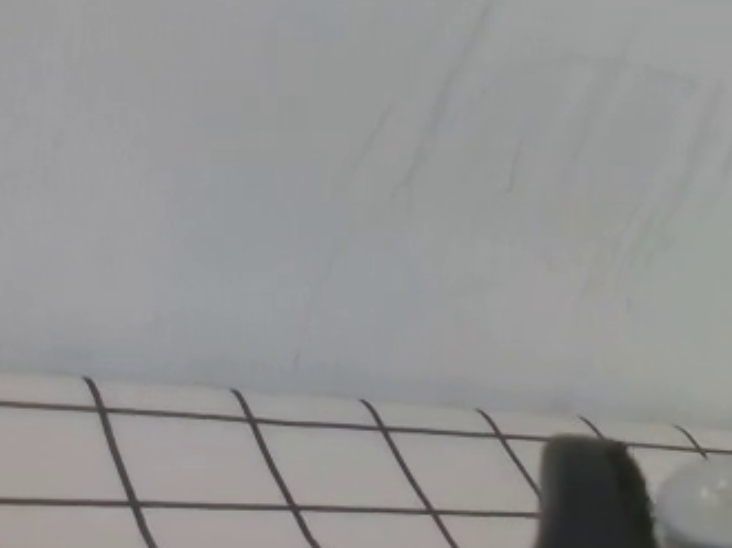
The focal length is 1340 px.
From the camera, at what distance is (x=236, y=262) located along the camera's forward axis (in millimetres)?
398

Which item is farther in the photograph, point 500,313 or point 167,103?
point 500,313

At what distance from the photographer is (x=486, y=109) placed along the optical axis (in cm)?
40.7

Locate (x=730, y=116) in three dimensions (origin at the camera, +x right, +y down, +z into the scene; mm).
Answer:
(123, -53, 448)

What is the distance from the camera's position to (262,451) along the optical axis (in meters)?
0.394

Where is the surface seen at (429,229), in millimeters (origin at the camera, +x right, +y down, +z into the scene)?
(20, -14, 425)

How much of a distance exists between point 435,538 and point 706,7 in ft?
0.603

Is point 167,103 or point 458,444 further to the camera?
point 458,444

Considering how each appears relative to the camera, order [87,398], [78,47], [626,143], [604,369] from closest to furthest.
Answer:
[78,47] → [87,398] → [626,143] → [604,369]

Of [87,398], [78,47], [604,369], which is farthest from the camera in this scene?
[604,369]

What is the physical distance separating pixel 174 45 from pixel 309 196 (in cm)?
6.8

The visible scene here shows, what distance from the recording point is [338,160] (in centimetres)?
39.4

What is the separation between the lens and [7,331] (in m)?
0.374

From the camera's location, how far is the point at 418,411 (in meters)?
0.456

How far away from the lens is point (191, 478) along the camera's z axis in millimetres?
370

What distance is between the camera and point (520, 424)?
0.475 meters

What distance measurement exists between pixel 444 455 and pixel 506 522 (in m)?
0.032

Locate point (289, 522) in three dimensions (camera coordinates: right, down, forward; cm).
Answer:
(-2.1, 6.8, 36.8)

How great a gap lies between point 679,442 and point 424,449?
124 mm

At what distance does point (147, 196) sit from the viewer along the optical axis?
14.61 inches

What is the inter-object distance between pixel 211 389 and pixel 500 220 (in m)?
0.107

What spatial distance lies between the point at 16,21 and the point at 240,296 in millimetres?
112

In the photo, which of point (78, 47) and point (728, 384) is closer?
point (78, 47)
